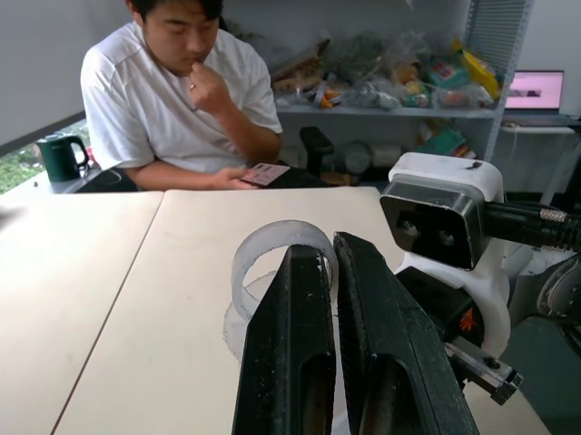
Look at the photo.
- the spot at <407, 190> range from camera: 15.3 cm.
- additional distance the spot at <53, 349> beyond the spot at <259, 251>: 22.9 cm.
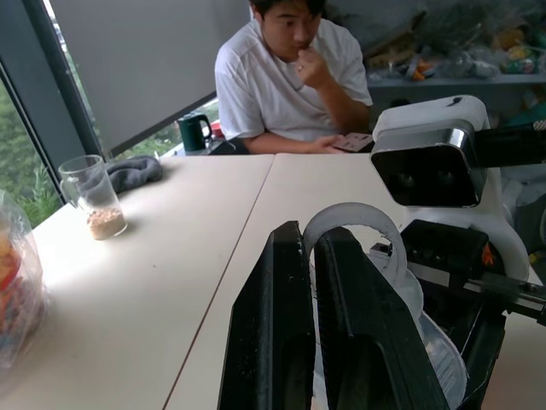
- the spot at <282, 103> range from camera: 97.5 cm.
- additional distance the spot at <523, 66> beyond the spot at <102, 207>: 75.8 cm.
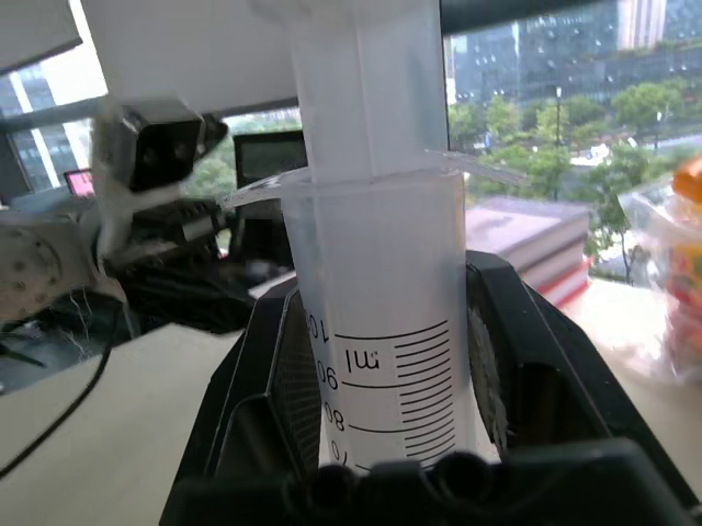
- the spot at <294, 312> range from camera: 8.9 cm.
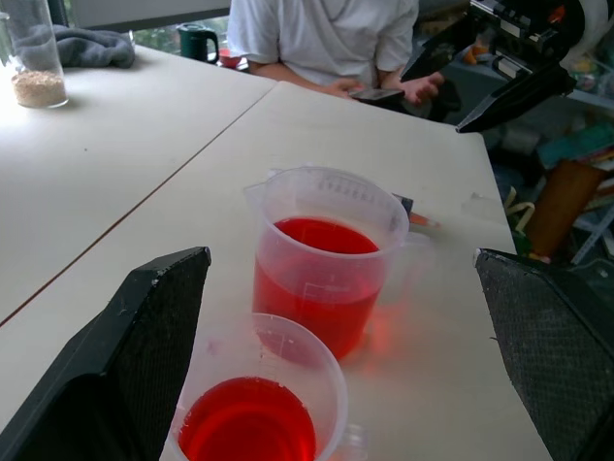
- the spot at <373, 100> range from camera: 75.9 cm.
